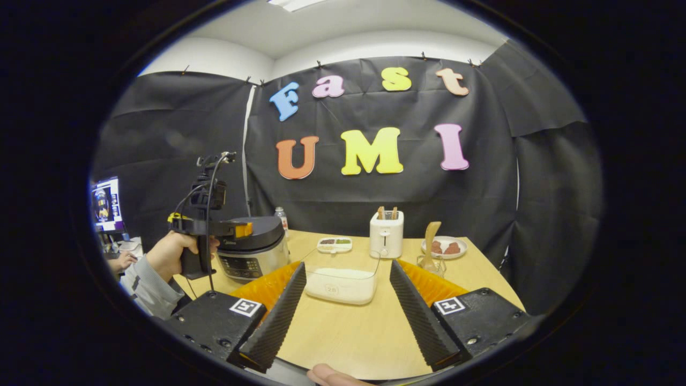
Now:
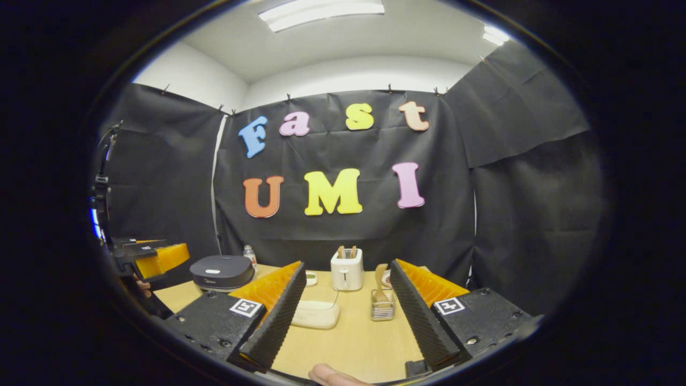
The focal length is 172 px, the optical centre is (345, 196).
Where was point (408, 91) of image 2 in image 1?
[442, 59]
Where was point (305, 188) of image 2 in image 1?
[342, 147]
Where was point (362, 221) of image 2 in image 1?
[402, 182]
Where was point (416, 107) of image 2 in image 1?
[453, 74]
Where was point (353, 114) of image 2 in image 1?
[389, 76]
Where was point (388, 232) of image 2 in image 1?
[430, 196]
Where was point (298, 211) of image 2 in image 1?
[335, 171]
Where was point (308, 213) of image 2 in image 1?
[345, 172]
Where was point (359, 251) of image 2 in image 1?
[400, 213]
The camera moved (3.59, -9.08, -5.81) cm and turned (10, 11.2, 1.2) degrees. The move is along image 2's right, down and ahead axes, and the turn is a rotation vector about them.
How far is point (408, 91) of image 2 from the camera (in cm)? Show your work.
Same point in image 1: (442, 59)
Lens distortion: too large to triangulate
Estimated depth ~ 112.8 cm
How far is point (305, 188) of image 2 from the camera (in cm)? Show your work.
Same point in image 1: (342, 147)
Lens distortion: too large to triangulate
Estimated depth ~ 107.9 cm
